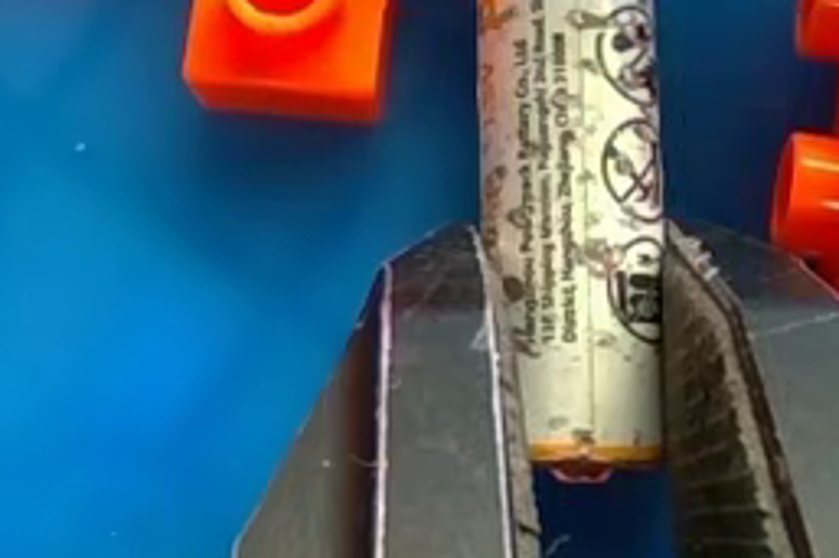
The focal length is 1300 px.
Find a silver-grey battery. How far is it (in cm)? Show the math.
Pixel: (576, 148)
Edges: (482, 156), (658, 148)
Size in the image = √((658 - 482)² + (156 - 148)²) = 176 px
True size ≈ 1.3 cm
Distance = focal length · true size / size in the image = 1300 · 1.3 / 176 = 9.6 cm
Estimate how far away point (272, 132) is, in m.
0.118
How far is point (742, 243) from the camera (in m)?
0.090
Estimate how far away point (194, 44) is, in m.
0.108
